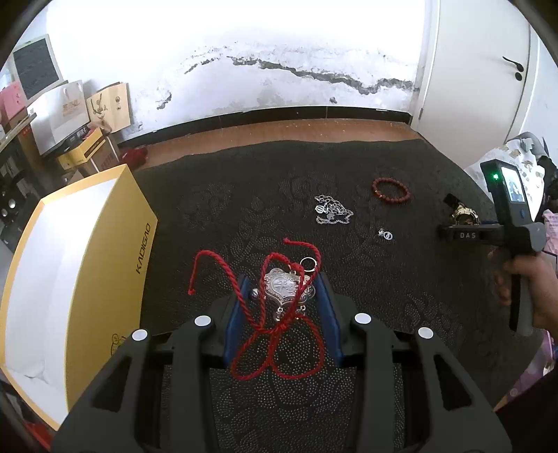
closer to viewer the spot at (x=264, y=209) vs the spot at (x=387, y=70): the spot at (x=264, y=209)
the spot at (x=336, y=213) camera range: 29 centimetres
which nearer the spot at (x=233, y=167) vs the spot at (x=396, y=60): the spot at (x=233, y=167)
point-to-point distance the spot at (x=232, y=212)–the spot at (x=275, y=207): 6 centimetres
distance from the spot at (x=396, y=60) to the spot at (x=336, y=213): 173 centimetres
distance camera to the spot at (x=275, y=207): 30 centimetres
the spot at (x=232, y=212) depth from viewpoint: 30 centimetres
